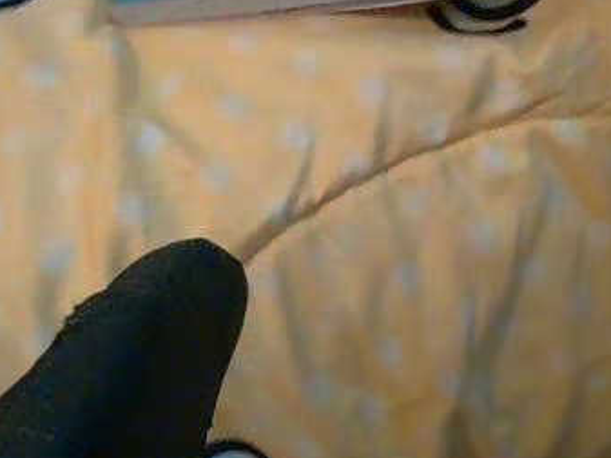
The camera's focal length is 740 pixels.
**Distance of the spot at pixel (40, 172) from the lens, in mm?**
258 mm.

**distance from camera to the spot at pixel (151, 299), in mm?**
82 mm.

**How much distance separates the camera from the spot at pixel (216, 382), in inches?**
4 in.

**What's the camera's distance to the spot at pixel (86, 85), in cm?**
27 cm.

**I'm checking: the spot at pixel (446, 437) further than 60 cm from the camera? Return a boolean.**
False

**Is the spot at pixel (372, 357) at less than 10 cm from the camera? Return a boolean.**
False

